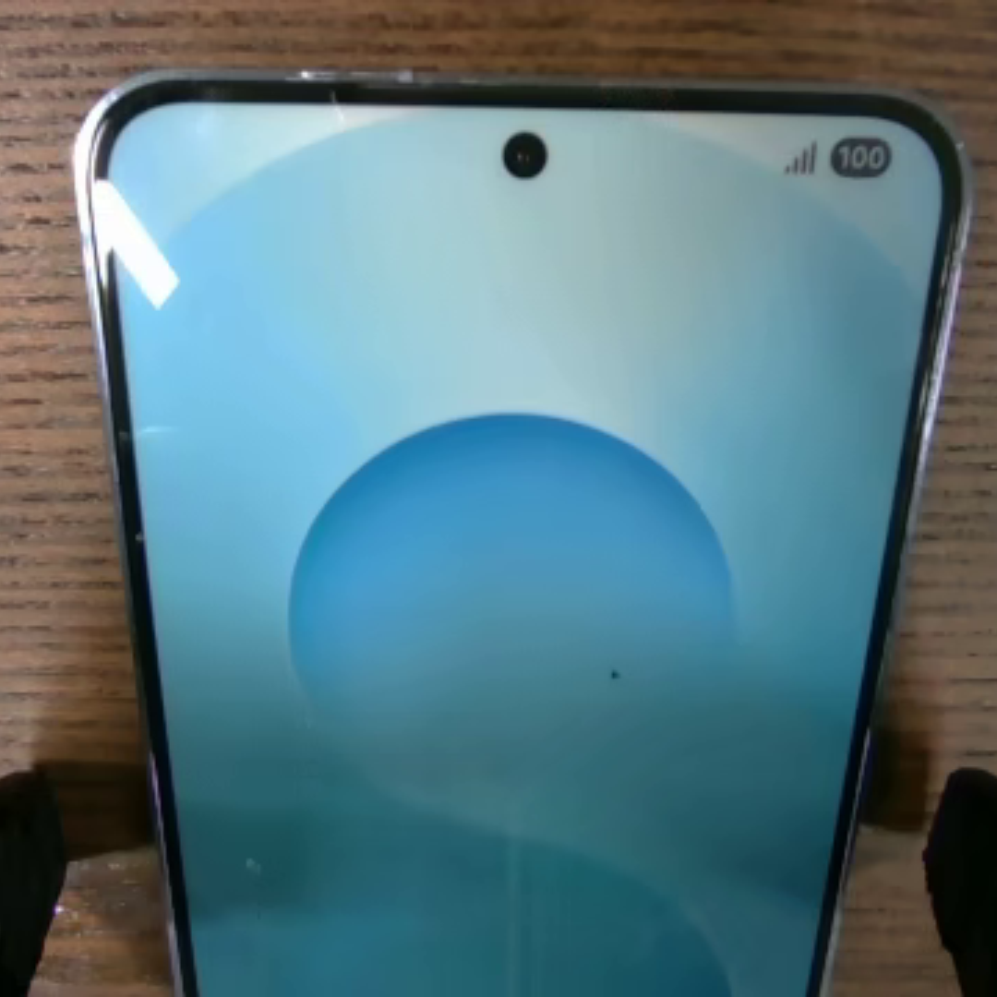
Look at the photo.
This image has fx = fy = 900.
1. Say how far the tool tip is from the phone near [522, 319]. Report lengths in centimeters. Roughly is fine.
5
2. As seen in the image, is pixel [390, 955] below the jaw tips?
yes
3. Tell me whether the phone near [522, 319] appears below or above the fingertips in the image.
above
